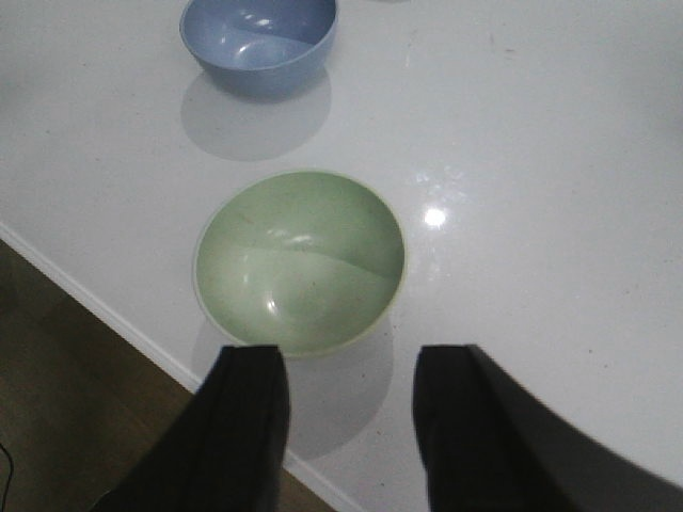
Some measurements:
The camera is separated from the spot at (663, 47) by 0.475 meters.
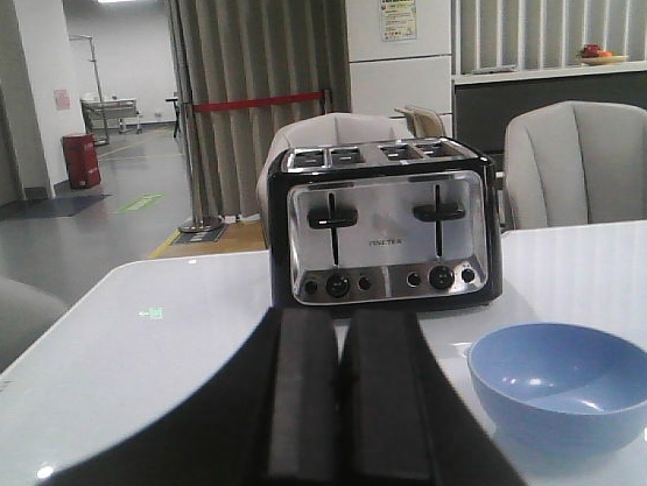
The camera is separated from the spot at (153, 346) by 0.644 meters.
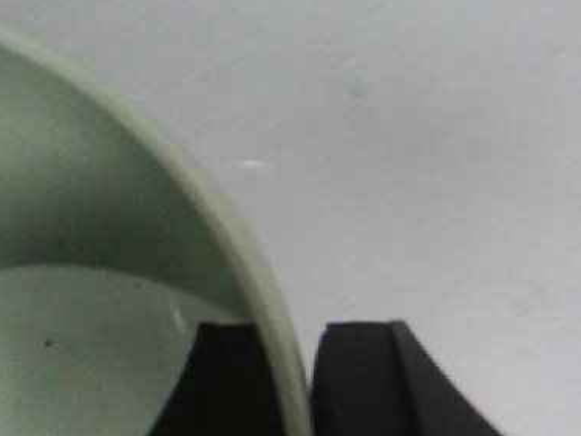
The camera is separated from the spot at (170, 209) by 0.244 meters.
